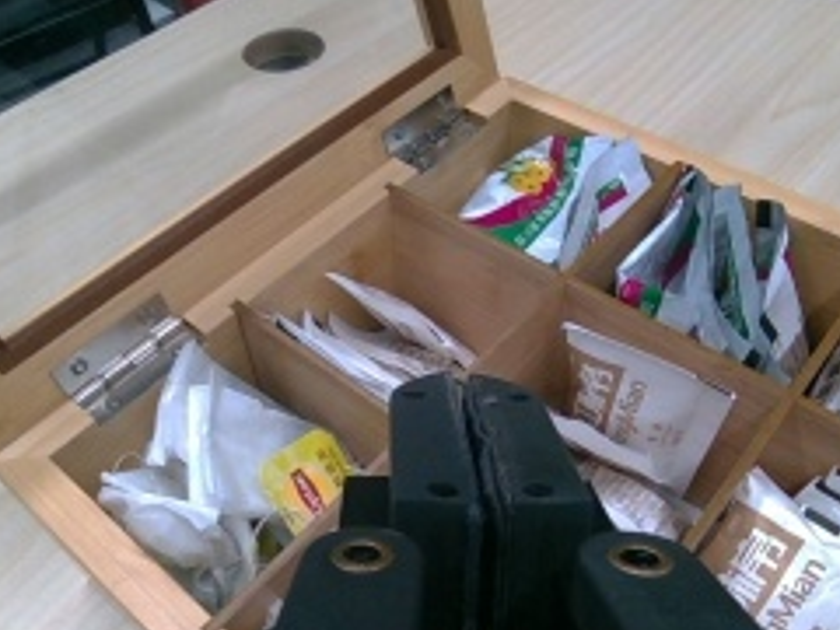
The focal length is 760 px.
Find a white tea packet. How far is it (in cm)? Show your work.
Pixel: (635, 397)
Opposite edges: (573, 378), (707, 445)
Span in pixels = √((707 − 573)² + (445 − 378)²) = 150 px
Physical span ≈ 4.3 cm
Distance from the camera = focal length × physical span / span in pixels = 760 × 4.3 / 150 = 21.8 cm
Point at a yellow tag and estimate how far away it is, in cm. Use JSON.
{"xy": [306, 474], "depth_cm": 20.8}
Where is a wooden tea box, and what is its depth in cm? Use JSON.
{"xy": [218, 183], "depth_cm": 23.2}
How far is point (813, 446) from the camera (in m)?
0.199
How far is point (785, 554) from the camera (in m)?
0.190
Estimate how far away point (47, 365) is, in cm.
20.6
